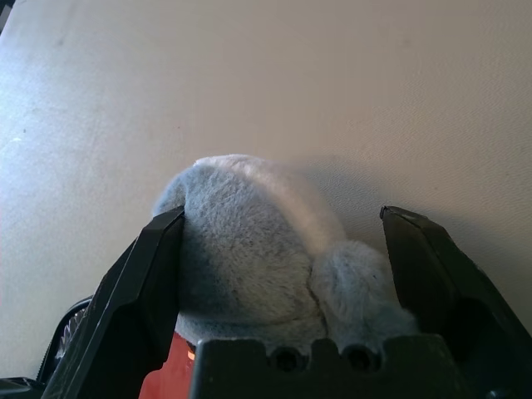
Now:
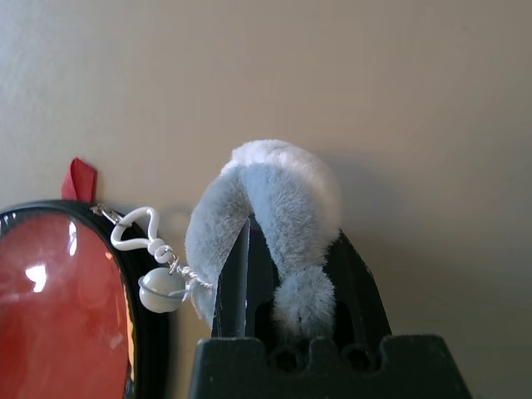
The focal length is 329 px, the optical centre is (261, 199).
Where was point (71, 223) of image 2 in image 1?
hidden
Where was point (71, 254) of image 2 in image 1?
hidden
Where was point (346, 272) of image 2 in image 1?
on the gripper
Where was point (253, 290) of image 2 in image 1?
on the gripper
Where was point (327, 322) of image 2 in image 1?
on the gripper
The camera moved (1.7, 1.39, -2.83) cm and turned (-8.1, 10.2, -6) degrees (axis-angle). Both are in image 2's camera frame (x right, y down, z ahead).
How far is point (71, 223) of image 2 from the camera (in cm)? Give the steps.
Match in image 1: hidden, so can't triangulate
Depth ≈ 19.3 cm
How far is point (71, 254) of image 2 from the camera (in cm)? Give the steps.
Match in image 1: hidden, so can't triangulate
Depth ≈ 18.9 cm
